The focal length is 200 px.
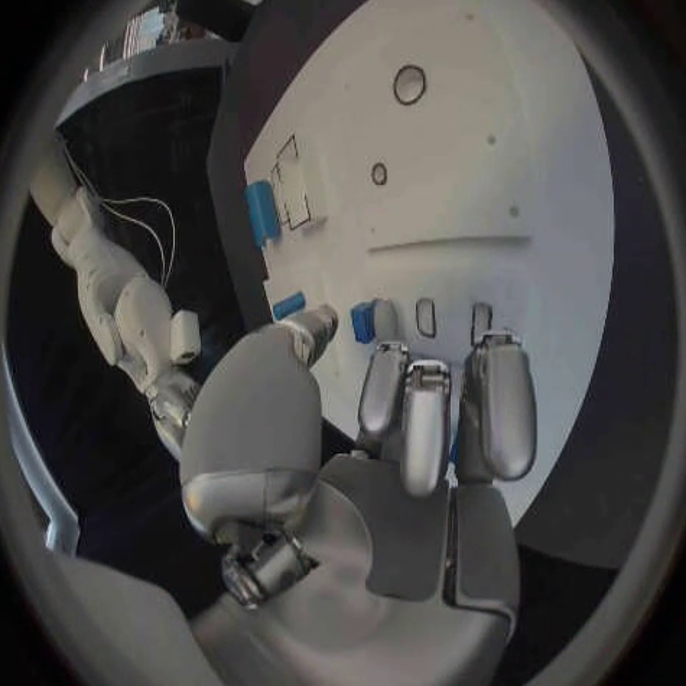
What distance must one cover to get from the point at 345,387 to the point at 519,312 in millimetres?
190

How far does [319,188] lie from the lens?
6.01 inches

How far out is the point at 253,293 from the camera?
0.392 metres

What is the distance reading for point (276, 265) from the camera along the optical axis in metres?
0.267

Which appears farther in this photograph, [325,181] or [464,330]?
[325,181]

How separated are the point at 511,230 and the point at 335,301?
0.514ft

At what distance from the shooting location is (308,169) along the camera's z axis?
0.477ft

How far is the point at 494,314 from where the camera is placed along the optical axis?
94 millimetres

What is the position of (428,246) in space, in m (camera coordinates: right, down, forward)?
(0.054, -0.049, 0.112)

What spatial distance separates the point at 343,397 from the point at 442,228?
19.5cm

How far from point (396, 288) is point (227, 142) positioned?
0.427 meters

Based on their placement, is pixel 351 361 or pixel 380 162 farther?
pixel 351 361

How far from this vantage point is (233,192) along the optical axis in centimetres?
32.0

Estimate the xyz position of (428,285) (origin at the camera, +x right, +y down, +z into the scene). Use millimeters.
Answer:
(57, -31, 121)

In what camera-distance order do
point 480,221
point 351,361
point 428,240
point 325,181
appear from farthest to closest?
point 351,361 → point 325,181 → point 428,240 → point 480,221

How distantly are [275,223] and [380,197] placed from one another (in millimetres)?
157

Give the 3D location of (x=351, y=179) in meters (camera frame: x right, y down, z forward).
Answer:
(0.006, -0.099, 0.129)

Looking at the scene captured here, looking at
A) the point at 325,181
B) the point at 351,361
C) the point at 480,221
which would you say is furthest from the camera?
the point at 351,361

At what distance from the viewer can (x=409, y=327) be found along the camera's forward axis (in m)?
0.143

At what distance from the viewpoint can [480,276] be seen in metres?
0.094

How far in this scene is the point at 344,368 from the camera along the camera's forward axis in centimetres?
22.4

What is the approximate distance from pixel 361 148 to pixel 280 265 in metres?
0.177

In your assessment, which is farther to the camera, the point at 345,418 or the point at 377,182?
the point at 345,418
